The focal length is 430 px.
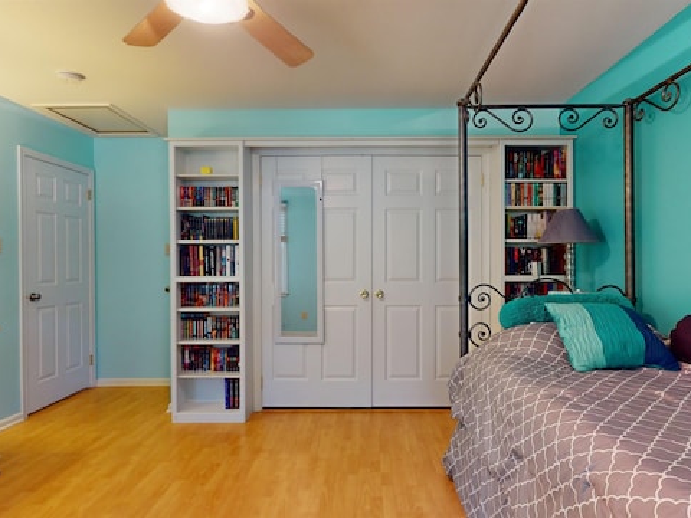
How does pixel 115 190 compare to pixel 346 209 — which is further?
pixel 115 190

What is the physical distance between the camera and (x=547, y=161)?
3028mm

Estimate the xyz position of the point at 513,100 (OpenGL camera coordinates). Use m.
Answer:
(1.24, 1.17, -3.10)

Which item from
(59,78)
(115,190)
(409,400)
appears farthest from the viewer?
(115,190)

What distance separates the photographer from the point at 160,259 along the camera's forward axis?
4.03m

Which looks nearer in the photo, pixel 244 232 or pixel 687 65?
pixel 687 65

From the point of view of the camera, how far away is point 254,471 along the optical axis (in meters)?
2.41

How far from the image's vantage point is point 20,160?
329 centimetres

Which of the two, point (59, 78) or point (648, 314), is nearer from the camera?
point (648, 314)

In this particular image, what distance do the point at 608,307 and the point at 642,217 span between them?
0.73 meters

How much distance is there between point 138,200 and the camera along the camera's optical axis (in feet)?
13.3

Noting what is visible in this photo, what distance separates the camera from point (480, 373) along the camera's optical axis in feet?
6.19

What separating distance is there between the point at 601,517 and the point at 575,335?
92 centimetres

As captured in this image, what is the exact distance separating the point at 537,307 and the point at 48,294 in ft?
12.0

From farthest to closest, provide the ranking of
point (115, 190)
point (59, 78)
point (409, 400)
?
point (115, 190)
point (409, 400)
point (59, 78)

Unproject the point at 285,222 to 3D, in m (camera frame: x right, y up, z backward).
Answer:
(-0.46, 0.29, -3.40)

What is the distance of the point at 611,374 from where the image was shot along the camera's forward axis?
159 cm

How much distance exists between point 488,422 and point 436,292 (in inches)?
66.6

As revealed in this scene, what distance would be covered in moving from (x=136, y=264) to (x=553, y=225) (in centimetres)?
353

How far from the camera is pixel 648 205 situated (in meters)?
2.18

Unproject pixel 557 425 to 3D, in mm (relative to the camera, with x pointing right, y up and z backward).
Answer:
(619, -484, -1220)

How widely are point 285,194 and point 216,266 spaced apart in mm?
758

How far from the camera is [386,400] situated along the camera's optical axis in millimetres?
3345
